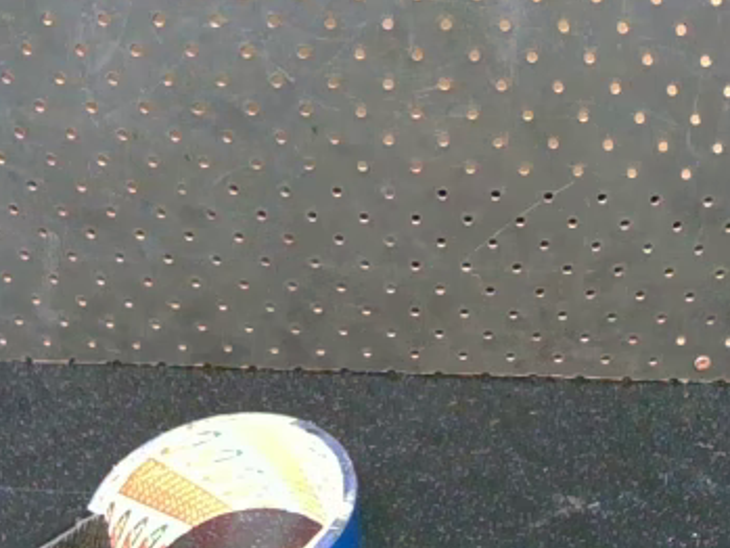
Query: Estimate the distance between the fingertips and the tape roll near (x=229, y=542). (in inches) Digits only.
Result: 8.1
